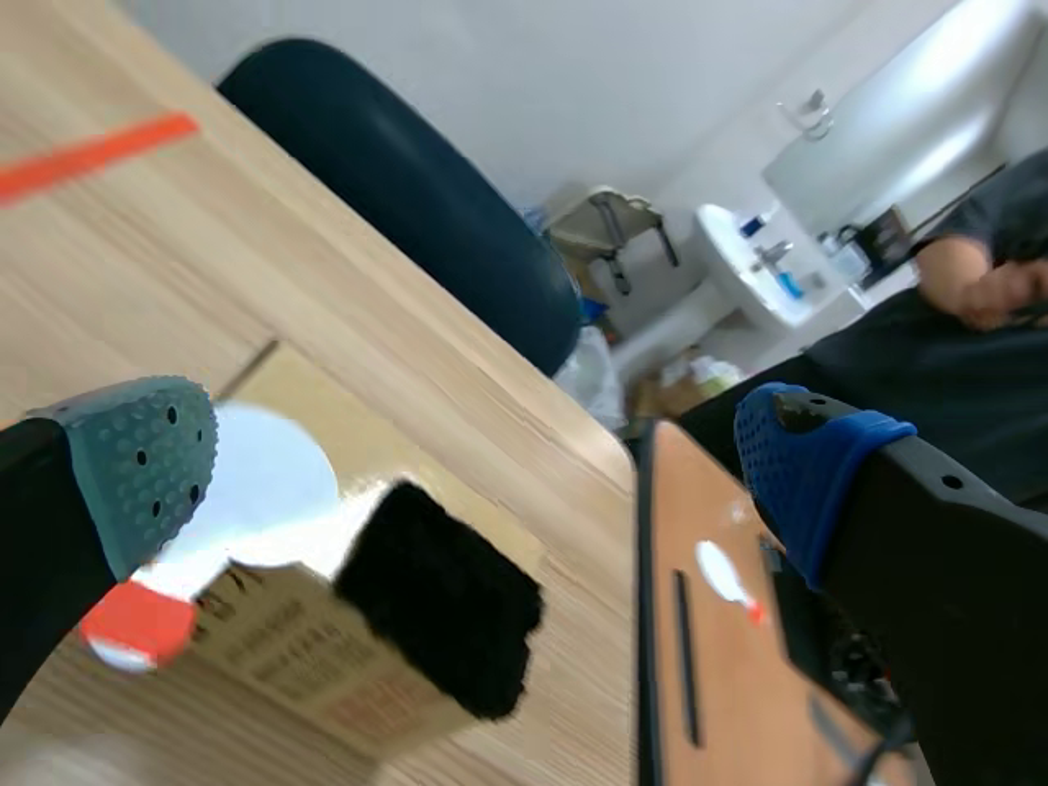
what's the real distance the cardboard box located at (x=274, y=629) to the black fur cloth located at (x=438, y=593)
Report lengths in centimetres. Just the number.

7.0

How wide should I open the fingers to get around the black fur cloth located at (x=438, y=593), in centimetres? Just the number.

9.3

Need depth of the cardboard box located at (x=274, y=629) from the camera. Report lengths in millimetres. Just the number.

268

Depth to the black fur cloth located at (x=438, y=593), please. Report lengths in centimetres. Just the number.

27.0

